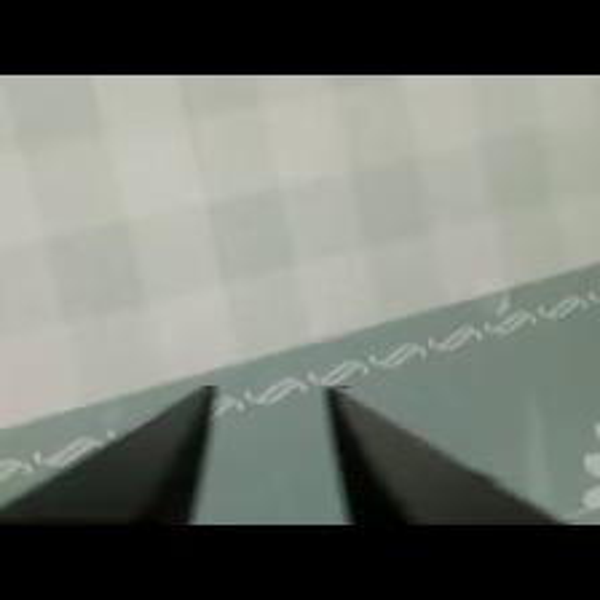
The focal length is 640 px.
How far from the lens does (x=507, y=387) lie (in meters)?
0.367

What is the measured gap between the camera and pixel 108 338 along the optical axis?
1.025 feet

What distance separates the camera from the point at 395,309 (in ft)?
1.144

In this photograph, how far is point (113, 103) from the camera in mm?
307

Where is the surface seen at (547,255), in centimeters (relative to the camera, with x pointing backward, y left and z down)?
(-36.9, -15.4, -3.1)

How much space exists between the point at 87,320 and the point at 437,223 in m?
0.191

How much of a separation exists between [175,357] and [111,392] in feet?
0.115

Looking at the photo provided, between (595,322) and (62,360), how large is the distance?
299 millimetres

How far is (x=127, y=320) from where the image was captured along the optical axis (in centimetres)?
31.4

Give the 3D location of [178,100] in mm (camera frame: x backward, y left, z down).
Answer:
(-315, 50, -103)

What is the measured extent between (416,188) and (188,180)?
0.401 ft

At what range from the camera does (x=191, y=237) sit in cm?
32.0

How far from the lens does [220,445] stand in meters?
0.328

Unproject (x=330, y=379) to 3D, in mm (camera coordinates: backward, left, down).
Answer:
(-341, -27, 36)

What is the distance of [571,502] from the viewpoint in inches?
14.85

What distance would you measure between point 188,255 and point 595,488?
27.5cm

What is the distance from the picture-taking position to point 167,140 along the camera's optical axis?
0.315m

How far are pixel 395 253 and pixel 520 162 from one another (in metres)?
0.091
